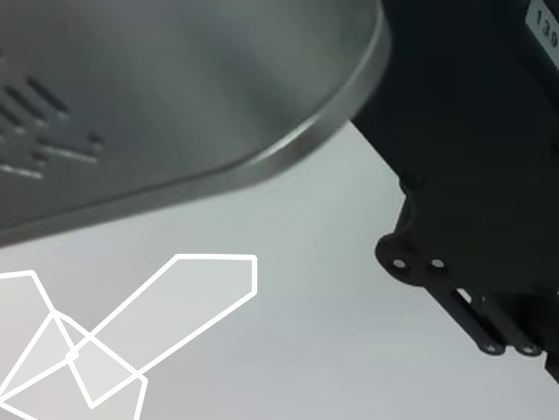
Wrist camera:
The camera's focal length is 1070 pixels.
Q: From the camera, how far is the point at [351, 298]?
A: The distance between the lens and the point at [351, 298] is 0.356 meters.
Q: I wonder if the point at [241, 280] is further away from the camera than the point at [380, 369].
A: yes
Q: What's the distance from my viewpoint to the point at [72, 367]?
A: Seen from the camera, the point at [72, 367] lies at a depth of 0.406 meters.
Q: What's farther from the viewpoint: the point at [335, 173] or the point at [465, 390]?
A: Depth comparison of the point at [335, 173] and the point at [465, 390]: the farther is the point at [335, 173].
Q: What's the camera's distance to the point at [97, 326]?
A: The point at [97, 326] is at a depth of 0.413 meters.
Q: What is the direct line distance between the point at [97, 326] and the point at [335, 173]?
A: A straight line from the point at [97, 326] to the point at [335, 173] would be 0.106 meters long.
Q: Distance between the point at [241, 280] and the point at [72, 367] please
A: A string stretched from the point at [241, 280] to the point at [72, 367] would measure 0.071 meters.
